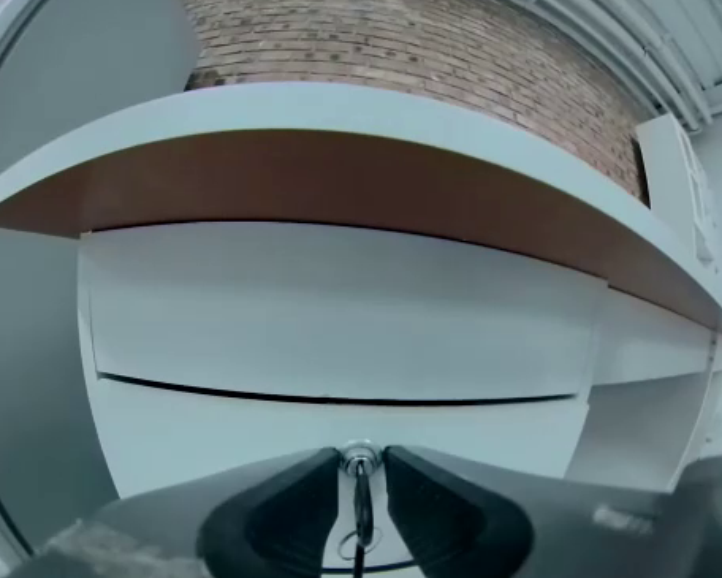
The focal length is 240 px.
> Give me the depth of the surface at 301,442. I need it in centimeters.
~9.7 centimeters
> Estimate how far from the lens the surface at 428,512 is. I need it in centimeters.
~5.9 centimeters
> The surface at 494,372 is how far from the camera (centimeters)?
~10.8 centimeters
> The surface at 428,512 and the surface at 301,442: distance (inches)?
~2.6 inches
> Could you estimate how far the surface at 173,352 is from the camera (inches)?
~3.6 inches
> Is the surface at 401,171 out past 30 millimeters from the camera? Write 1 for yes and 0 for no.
1
